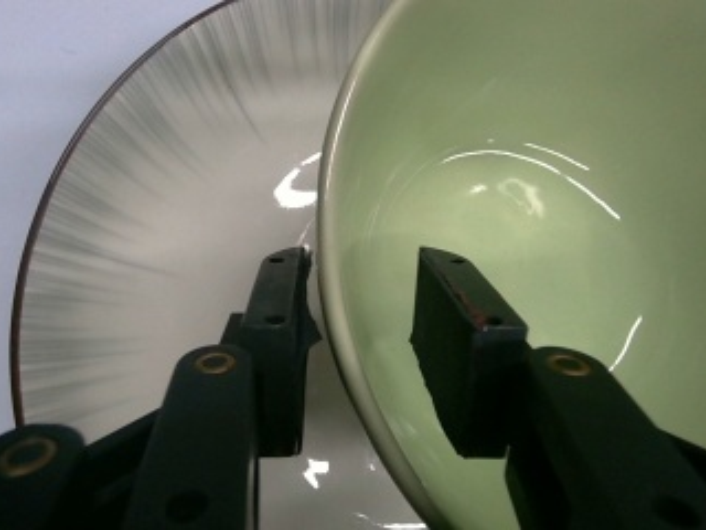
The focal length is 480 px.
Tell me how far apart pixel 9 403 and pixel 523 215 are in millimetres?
147

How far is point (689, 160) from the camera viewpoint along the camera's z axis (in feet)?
0.406

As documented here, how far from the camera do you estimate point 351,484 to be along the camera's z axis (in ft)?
0.409

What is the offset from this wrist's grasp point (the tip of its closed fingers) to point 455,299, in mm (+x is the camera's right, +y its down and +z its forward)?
(15, -1, -35)

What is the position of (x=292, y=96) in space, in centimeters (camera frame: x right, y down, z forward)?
(-1.7, -4.7, 13.2)

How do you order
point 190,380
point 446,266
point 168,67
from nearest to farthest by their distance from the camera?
1. point 190,380
2. point 446,266
3. point 168,67

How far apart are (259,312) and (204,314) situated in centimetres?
5.6

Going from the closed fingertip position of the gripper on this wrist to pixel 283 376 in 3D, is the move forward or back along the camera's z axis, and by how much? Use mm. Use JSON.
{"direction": "back", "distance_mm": 43}

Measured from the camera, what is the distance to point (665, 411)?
0.116 m

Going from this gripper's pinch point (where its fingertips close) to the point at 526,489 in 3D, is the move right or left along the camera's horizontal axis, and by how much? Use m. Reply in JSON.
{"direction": "right", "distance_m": 0.022}

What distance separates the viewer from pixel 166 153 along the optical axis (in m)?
0.116

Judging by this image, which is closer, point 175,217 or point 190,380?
point 190,380

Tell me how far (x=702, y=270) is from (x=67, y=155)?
0.505 feet

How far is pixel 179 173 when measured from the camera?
0.120 meters

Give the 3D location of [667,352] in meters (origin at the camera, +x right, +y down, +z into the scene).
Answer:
(0.081, 0.023, 0.130)

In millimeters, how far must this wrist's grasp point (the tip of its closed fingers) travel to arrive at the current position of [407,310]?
13

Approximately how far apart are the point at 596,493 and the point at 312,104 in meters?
0.115

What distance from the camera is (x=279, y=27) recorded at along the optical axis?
0.122 m

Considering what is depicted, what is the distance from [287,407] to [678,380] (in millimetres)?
103

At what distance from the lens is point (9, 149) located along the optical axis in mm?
123

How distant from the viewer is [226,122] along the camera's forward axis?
0.410 feet

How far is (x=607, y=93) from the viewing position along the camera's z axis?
0.122 metres

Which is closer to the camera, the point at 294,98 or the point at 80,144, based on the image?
the point at 80,144

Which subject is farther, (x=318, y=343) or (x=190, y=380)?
(x=318, y=343)

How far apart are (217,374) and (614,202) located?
12.1 centimetres

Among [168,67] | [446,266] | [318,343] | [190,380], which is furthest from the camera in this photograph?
[318,343]

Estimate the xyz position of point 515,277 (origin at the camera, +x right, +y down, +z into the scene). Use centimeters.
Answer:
(4.4, 0.3, 13.6)
